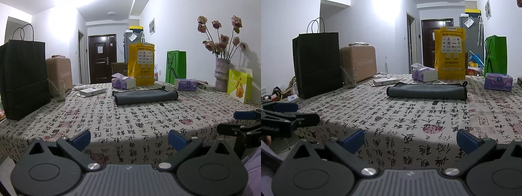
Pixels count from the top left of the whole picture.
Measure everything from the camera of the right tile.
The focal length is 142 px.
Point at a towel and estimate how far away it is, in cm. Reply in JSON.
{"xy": [427, 91], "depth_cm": 49.4}
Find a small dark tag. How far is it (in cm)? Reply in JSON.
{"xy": [434, 102], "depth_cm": 45.4}
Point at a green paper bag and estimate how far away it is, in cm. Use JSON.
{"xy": [496, 56], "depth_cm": 65.3}
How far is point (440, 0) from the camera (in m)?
3.851
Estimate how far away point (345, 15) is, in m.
3.189
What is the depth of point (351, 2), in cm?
304.0
